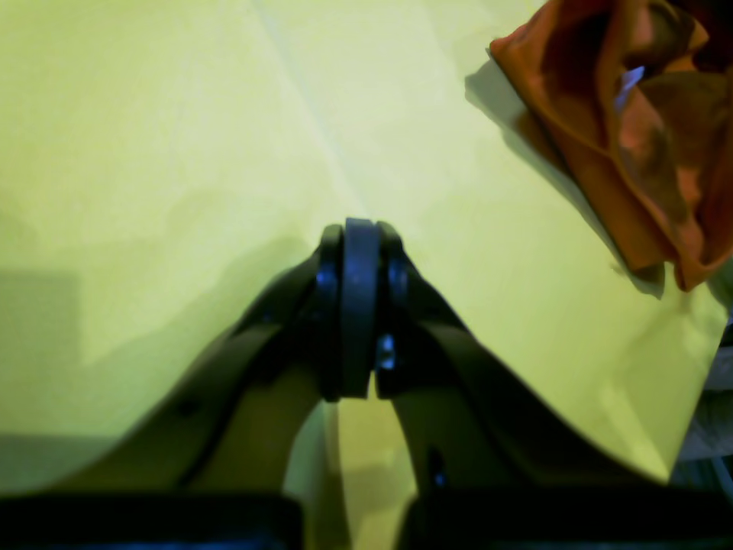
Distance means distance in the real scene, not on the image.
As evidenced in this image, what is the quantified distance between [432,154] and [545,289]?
0.083m

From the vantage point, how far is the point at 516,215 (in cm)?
20.2

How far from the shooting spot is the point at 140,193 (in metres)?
0.114

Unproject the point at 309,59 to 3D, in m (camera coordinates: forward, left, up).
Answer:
(0.158, 0.022, 0.082)

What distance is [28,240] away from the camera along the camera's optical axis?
0.098 metres

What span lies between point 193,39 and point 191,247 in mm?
71

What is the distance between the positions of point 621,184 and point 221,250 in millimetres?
217

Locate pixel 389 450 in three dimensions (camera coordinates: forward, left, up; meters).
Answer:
(0.134, -0.007, -0.057)

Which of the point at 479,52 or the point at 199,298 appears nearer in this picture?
the point at 199,298

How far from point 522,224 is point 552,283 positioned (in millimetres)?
32

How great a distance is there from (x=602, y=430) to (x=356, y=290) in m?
0.160

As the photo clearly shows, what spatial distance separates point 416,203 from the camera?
0.557ft

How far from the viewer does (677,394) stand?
0.231 meters

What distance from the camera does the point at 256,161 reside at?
0.445 ft

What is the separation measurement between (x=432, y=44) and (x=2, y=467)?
22.2cm

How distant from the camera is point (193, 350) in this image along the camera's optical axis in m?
0.111

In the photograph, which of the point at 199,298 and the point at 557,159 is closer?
the point at 199,298

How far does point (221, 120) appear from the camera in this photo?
133 millimetres

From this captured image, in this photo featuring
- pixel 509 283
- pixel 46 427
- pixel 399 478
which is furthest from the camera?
pixel 509 283

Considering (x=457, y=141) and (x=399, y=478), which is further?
(x=457, y=141)

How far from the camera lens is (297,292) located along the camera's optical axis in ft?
0.290

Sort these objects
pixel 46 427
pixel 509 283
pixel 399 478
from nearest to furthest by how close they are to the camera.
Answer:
pixel 46 427, pixel 399 478, pixel 509 283

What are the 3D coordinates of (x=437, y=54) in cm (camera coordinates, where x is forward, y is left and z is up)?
(20.3, -3.4, 10.7)
